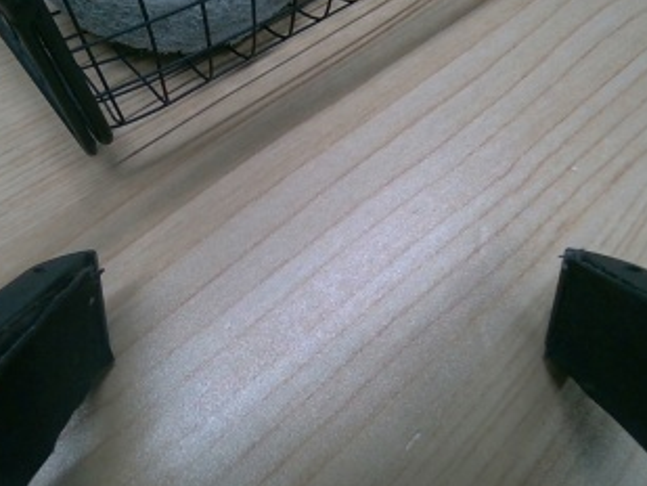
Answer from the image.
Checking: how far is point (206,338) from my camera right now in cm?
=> 9.7
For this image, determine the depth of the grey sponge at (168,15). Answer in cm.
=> 10.9
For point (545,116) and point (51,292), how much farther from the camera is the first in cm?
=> 6.5
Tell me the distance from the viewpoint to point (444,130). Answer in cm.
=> 12.7
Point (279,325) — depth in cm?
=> 9.9
